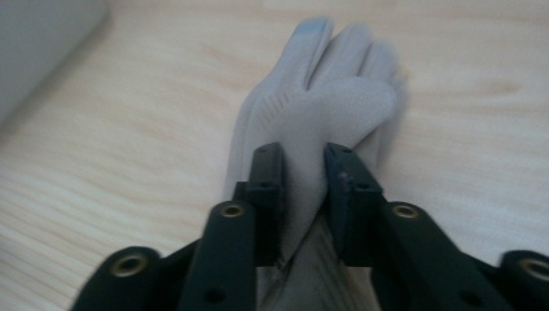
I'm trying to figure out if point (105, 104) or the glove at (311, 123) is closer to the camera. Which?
The glove at (311, 123)
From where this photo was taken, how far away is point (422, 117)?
0.14 m
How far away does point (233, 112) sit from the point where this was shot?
0.17 m
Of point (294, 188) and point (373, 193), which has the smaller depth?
Point (373, 193)
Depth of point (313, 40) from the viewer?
0.14 m
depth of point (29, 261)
0.14 m
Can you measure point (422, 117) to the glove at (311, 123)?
0.07 m
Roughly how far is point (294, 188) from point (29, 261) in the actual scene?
0.14 m
